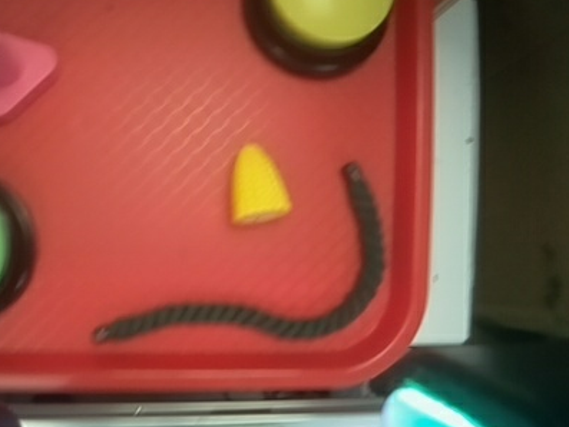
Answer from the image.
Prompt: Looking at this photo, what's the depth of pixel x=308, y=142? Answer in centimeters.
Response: 28.5 cm

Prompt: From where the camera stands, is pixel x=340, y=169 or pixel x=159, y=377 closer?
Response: pixel x=159, y=377

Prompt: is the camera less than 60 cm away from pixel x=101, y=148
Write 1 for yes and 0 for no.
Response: 1

